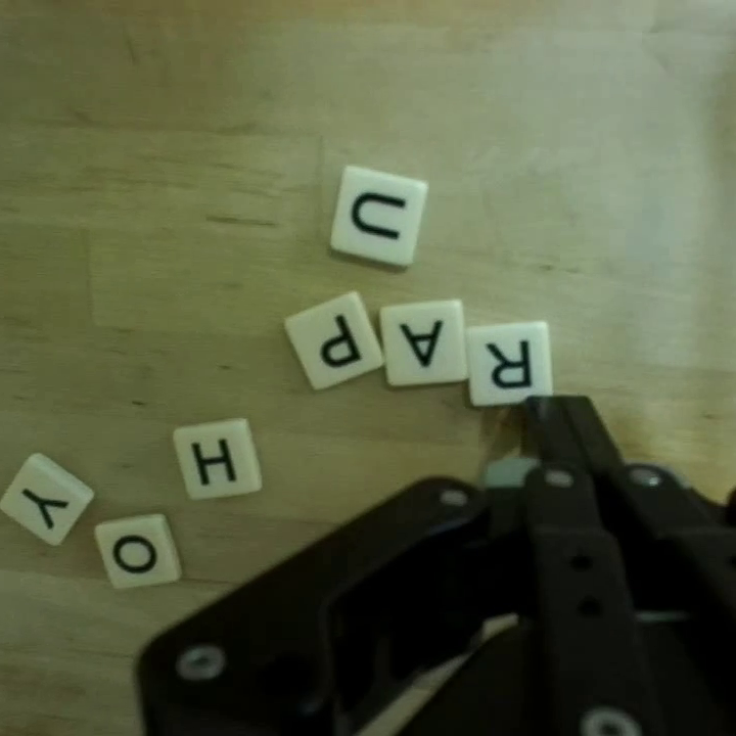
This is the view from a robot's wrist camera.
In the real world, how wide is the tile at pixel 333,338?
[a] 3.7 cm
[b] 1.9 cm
b
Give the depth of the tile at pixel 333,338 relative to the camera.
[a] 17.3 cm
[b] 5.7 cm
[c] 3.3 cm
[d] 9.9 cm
a
